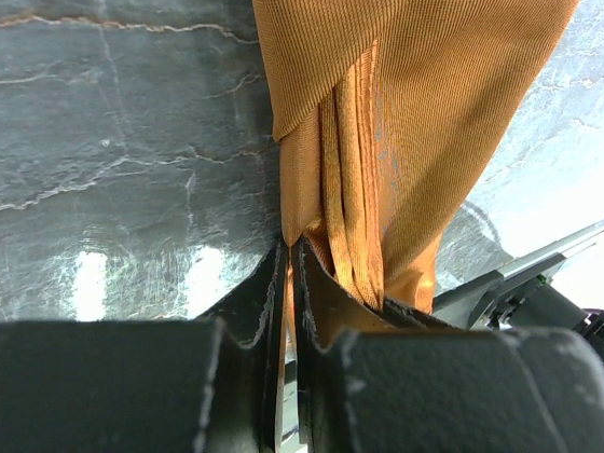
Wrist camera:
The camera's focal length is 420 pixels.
range to the cloth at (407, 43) from gripper tips:
76 mm.
